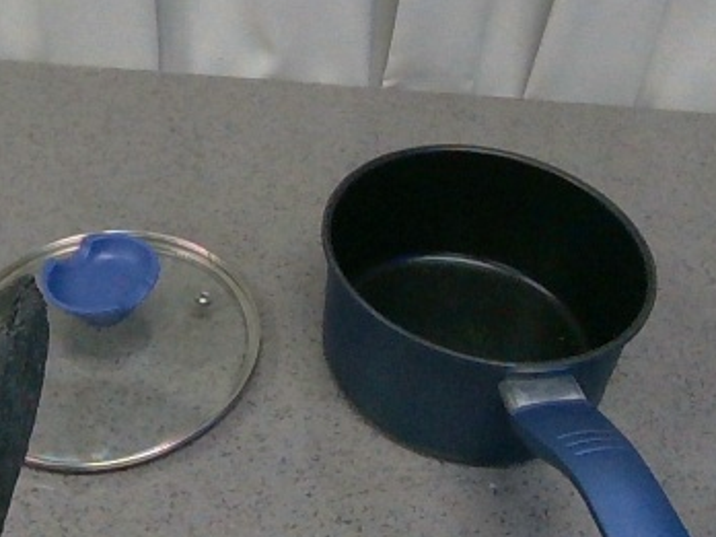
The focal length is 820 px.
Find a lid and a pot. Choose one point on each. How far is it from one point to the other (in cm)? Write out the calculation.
Lid: pixel (136, 400), depth ≈ 42.7 cm
Pot: pixel (494, 287), depth ≈ 50.9 cm
Offset in the image plane ≈ 21.0 cm
Depth offset = 50.9 - 42.7 = 8.2 cm
Total distance = √(offset in the image plane² + depth offset²) = √(21.0² + 8.2²) = 22.5 cm
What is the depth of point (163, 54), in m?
0.730
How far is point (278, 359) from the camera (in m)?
0.459
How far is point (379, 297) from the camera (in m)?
0.497
